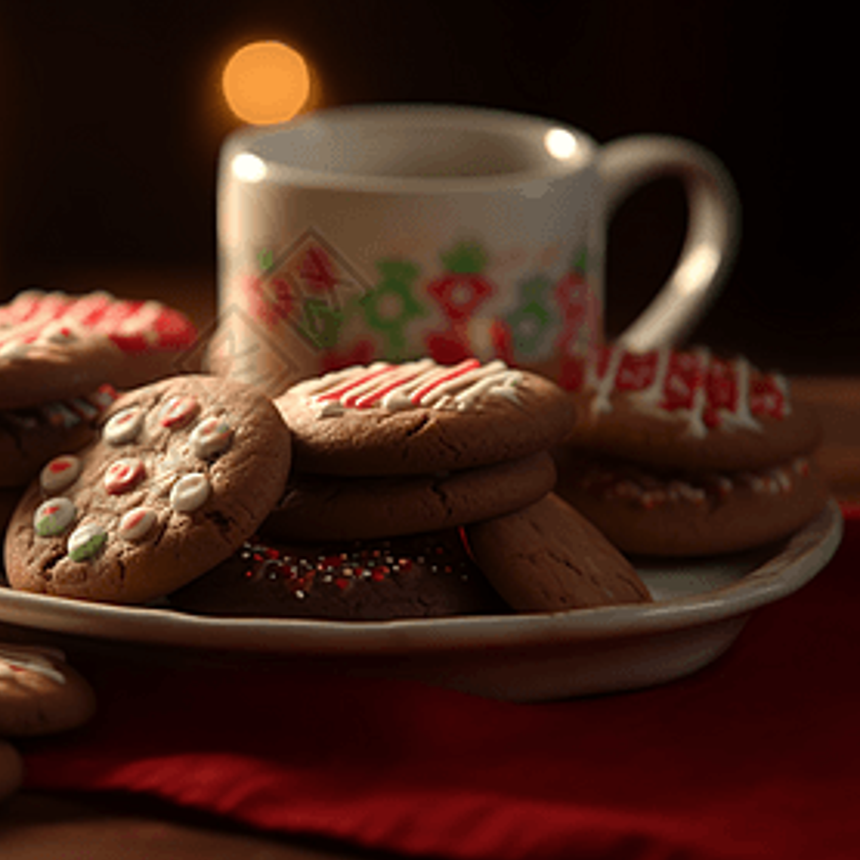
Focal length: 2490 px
Tell me the distance from the viewpoint to the plate of cookies at x=320, y=499. Measure in inches.

20.2 inches.

Say whether the white ceramic mug sits closer to the lens than the cookie with colorful candies at x=153, y=493 does.

No.

Please compute the straight-line distance between the white ceramic plate at x=357, y=645 and the cookie with colorful candies at x=153, y=493. Measure in inches.

2.4 inches.

From this vantage point, how far off is point x=815, y=666? Measure in inches.

21.0 inches.

Is point x=546, y=140 nearer than 40 inches to the camera or not?

Yes.

